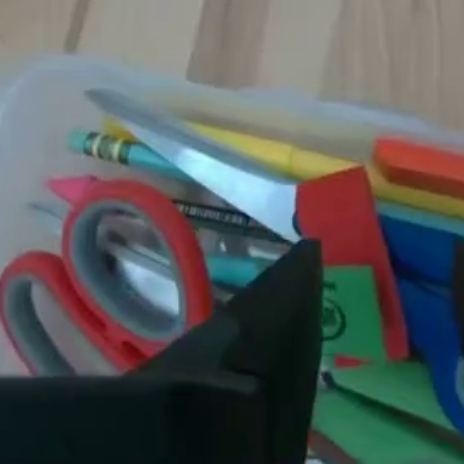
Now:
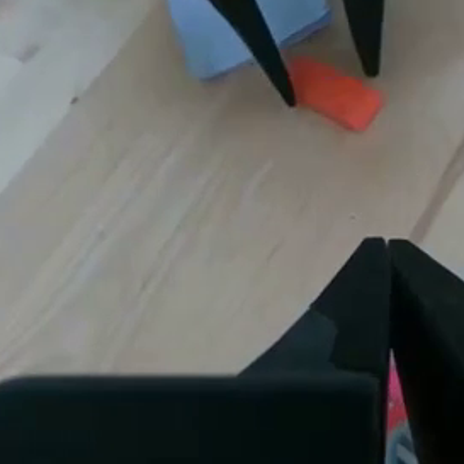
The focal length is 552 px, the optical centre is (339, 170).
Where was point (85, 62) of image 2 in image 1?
out of view
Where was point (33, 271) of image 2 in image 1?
out of view
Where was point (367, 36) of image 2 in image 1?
out of view
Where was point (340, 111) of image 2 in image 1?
out of view
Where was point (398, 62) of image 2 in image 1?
out of view
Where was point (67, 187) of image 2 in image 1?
out of view
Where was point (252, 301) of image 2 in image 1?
out of view
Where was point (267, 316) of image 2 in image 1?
out of view
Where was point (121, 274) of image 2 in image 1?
out of view
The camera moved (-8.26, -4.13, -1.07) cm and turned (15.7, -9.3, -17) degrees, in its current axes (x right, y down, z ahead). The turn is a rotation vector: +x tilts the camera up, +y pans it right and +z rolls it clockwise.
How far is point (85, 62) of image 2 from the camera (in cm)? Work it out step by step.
In image 1: out of view, so can't triangulate
Depth ≈ 29.7 cm
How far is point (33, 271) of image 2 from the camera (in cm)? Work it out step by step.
In image 1: out of view, so can't triangulate
Depth ≈ 24.6 cm
